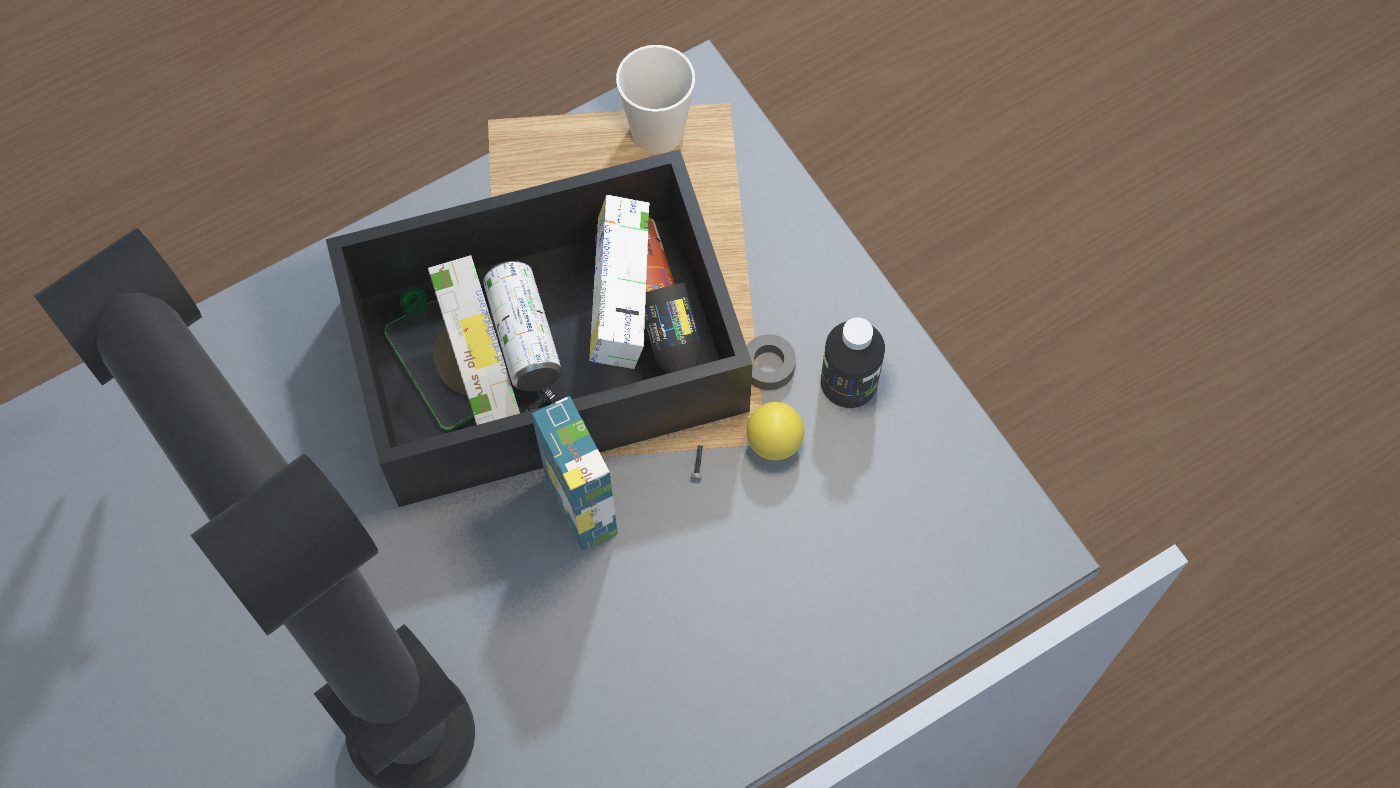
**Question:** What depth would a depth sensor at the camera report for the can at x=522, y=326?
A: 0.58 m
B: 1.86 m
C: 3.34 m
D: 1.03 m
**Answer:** B

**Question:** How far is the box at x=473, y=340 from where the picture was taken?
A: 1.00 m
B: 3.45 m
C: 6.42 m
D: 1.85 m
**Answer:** D

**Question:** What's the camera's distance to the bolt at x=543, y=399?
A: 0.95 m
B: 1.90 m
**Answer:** B

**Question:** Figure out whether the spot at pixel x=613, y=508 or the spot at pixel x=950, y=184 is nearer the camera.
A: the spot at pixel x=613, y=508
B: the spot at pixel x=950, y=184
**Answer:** A

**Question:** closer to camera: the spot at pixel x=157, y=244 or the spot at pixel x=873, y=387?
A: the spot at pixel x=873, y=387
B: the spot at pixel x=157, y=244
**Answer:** A

